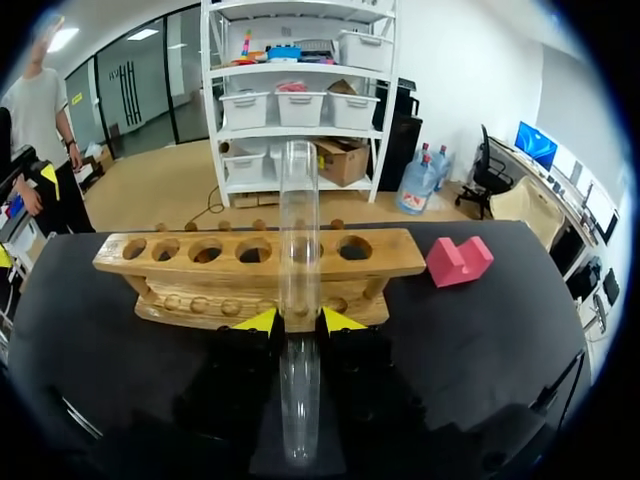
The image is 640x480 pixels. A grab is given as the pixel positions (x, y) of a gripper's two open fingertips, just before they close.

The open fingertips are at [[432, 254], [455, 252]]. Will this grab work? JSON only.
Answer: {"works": true}

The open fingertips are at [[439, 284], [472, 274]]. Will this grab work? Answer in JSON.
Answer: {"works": false, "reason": "slips"}

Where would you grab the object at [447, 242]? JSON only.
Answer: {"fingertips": [[418, 247], [469, 264]]}

